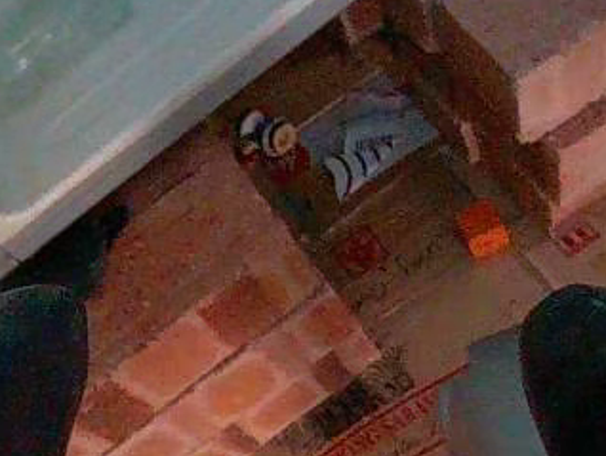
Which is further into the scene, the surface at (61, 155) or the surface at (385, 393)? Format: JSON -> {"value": "surface at (385, 393)"}
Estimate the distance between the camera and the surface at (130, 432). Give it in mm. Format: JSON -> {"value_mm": 483}
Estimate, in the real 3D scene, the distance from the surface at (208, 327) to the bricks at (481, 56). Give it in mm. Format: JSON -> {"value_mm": 226}
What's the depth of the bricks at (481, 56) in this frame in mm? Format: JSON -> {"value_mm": 467}
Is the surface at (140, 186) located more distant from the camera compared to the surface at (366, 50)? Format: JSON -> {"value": false}
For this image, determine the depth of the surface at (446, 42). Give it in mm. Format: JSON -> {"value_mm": 513}
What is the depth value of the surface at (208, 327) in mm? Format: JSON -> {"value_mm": 458}
